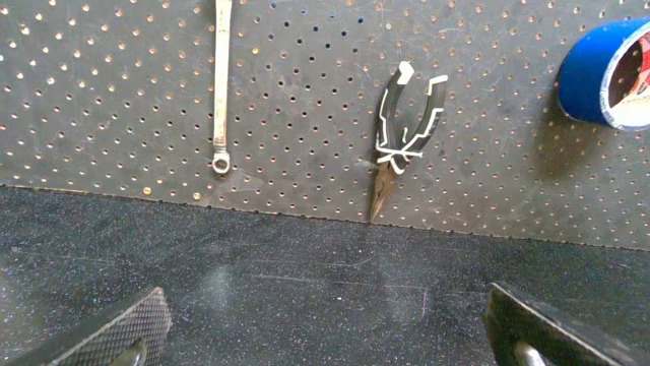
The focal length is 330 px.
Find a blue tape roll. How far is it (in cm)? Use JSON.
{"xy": [596, 54], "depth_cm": 29.1}
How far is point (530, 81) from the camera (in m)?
0.321
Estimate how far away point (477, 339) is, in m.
0.273
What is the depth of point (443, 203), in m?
0.379
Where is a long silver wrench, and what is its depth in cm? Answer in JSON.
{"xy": [219, 57], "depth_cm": 29.6}
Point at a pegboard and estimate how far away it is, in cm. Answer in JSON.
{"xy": [524, 173], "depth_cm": 36.5}
